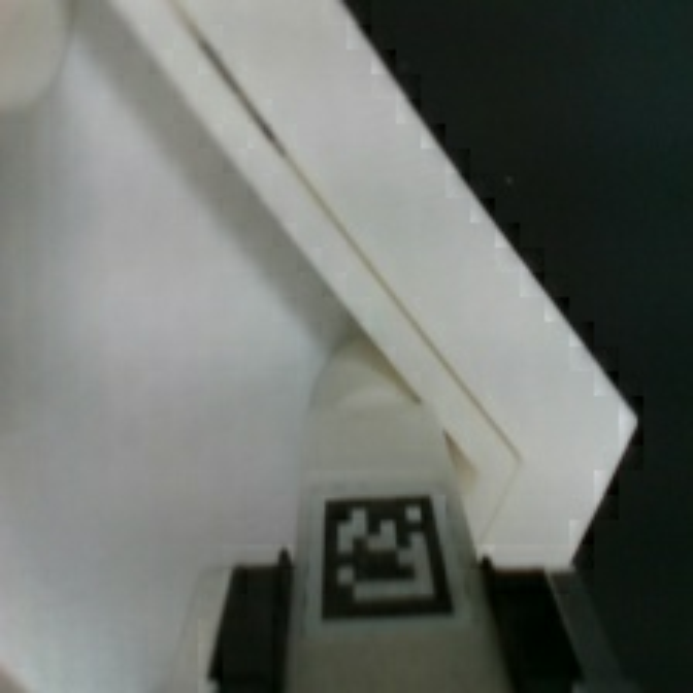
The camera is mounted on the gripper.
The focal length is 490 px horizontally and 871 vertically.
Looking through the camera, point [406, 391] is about 11.9 cm away.
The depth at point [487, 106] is 13.3 cm.
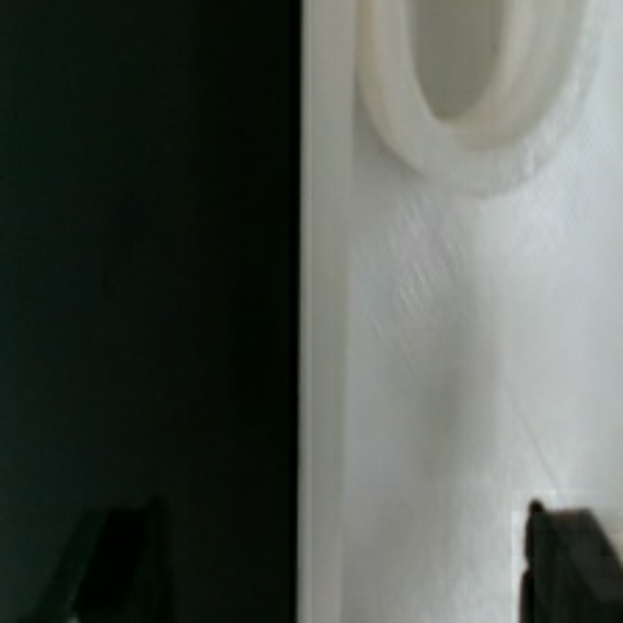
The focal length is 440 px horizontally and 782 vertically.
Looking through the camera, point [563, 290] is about 9.7 cm away.
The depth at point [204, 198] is 9.1 cm.
